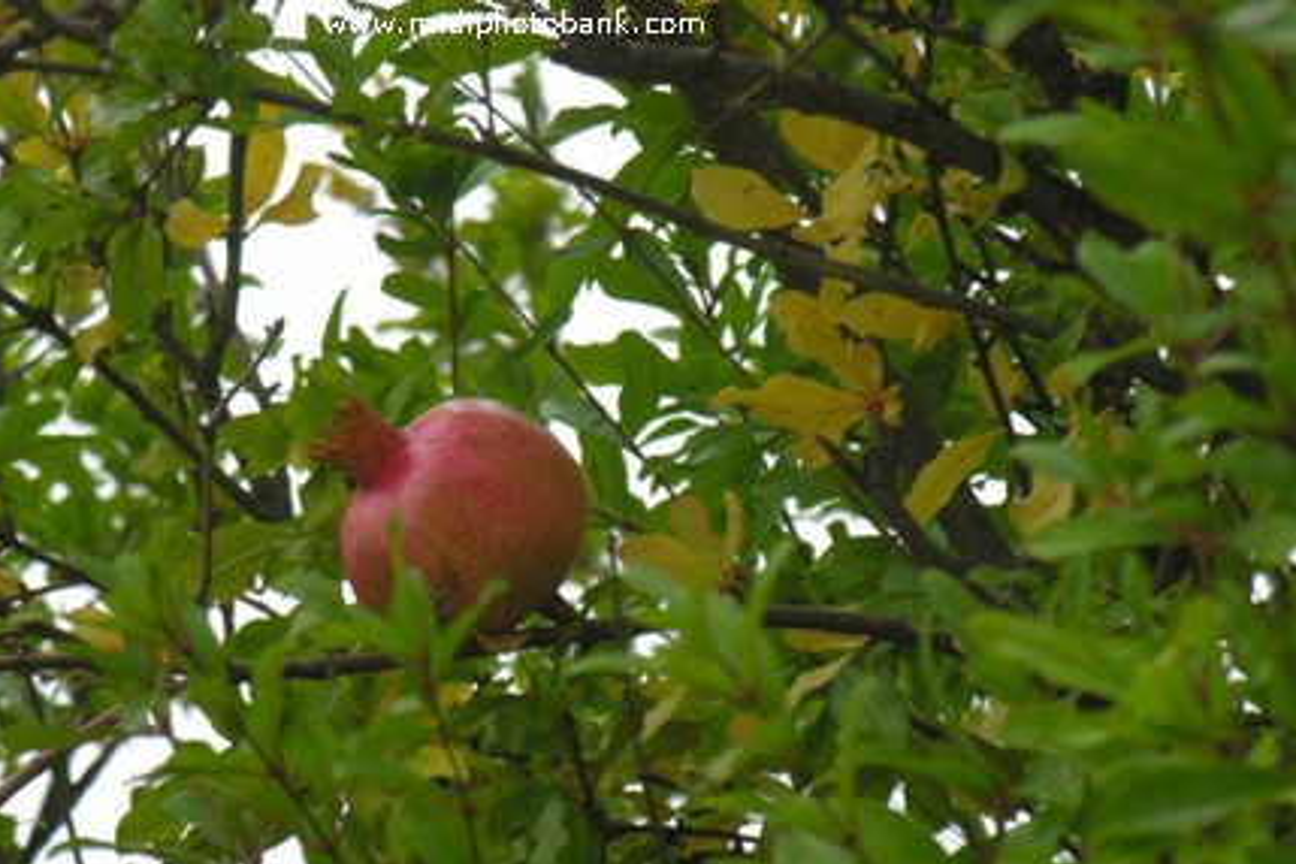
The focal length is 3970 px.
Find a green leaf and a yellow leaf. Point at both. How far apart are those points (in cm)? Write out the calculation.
Green leaf: pixel (1194, 796), depth ~ 109.4 cm
Yellow leaf: pixel (799, 403), depth ~ 146.1 cm
Offset in the image plane ~ 15.2 cm
Depth offset = 146.1 - 109.4 = 36.7 cm
Straight-line distance = sqrt(offset in the image plane**2 + depth offset**2) = sqrt(15.2**2 + 36.7**2) = 39.7 cm
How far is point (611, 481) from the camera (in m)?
1.66
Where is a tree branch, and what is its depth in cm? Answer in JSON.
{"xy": [853, 110], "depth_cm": 137.4}
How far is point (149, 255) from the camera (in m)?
1.65
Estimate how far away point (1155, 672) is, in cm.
110.4
